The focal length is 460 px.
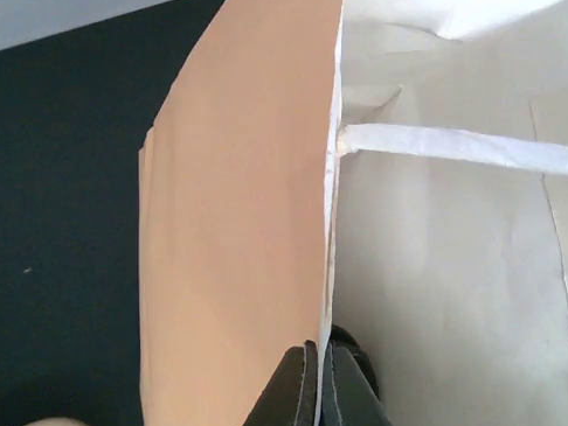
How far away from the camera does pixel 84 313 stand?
38.5cm

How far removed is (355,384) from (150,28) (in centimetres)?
48.4

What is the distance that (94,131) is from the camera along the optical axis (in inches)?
17.27

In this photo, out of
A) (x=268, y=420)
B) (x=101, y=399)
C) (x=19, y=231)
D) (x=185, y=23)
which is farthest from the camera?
(x=185, y=23)

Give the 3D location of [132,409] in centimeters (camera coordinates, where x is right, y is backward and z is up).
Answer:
(-11.7, -36.3, -15.2)

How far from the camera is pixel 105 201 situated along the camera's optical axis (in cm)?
41.6

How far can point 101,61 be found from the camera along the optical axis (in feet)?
1.522

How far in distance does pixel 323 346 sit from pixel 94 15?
49.9 centimetres

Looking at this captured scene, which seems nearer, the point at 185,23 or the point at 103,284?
the point at 103,284

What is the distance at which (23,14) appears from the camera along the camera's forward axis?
1.476 feet

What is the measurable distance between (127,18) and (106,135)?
0.451 feet

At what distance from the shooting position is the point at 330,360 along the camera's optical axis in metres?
0.081

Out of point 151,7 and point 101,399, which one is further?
point 151,7

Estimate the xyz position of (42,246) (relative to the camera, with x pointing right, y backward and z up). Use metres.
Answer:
(-0.205, -0.402, -0.029)

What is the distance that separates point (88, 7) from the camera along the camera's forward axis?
471 millimetres

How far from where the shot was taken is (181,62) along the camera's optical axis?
18.33 inches

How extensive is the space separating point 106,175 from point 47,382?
177 millimetres
